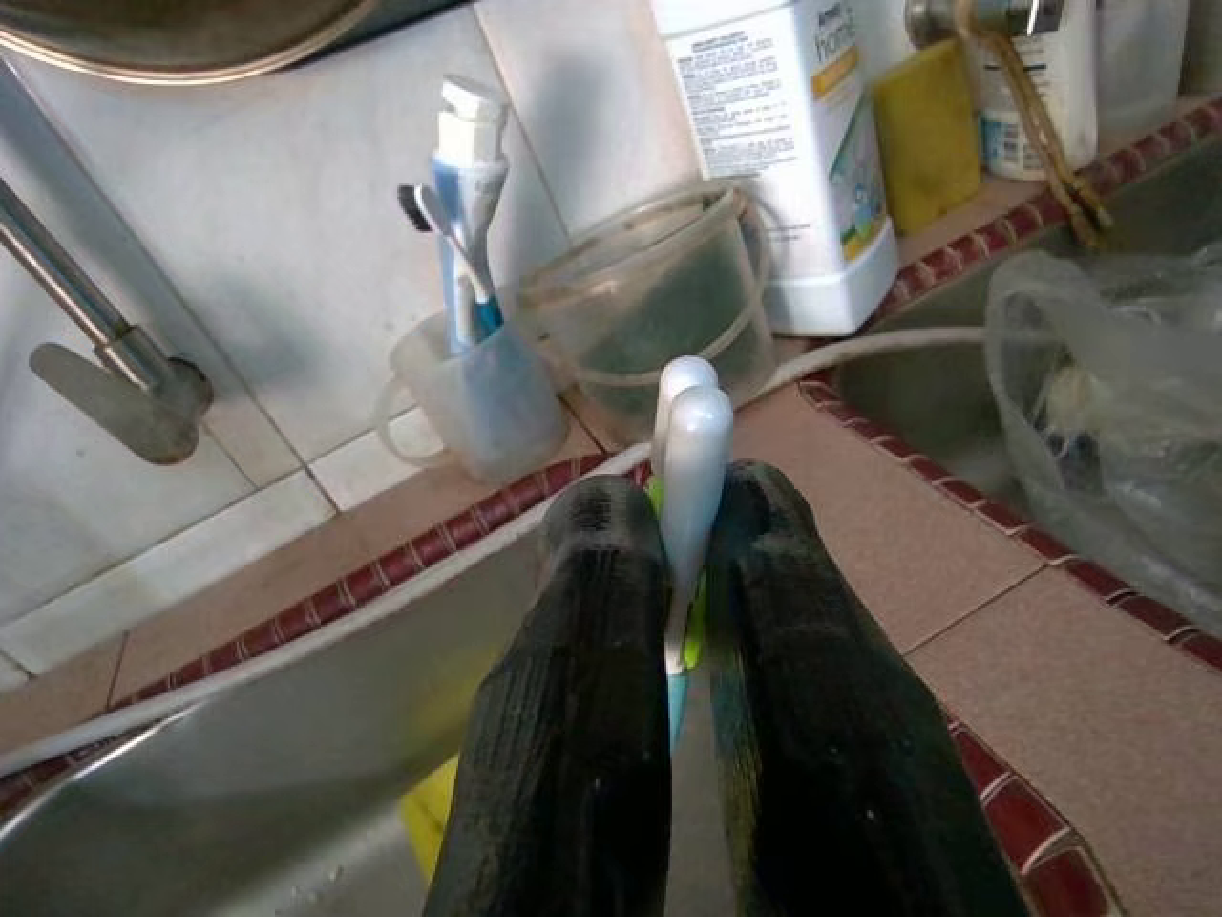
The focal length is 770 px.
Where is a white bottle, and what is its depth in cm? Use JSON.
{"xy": [774, 94], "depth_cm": 33.8}
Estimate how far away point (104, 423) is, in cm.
31.3
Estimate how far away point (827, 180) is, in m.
0.356
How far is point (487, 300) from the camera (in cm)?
35.5
